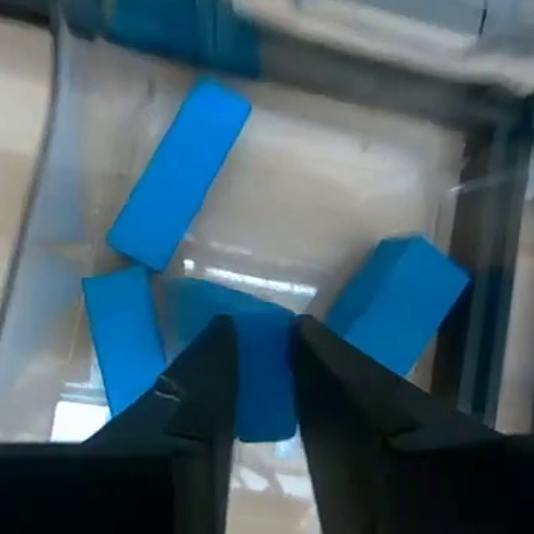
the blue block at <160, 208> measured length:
7.6 cm
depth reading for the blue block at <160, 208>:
19.0 cm
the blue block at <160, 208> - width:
2.5 cm
